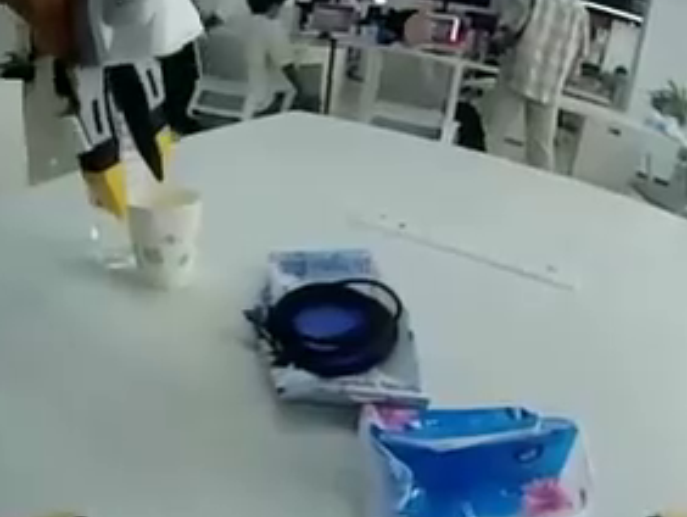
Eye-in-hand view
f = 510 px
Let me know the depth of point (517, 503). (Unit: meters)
0.27 meters

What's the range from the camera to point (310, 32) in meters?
3.60 meters

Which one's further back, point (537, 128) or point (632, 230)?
point (537, 128)

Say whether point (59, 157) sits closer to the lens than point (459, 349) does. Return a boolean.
false

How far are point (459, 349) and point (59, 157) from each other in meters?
3.68 meters

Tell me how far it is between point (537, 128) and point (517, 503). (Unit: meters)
2.79 meters

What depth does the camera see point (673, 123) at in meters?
2.94 meters

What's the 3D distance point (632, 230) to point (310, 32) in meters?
3.33 meters

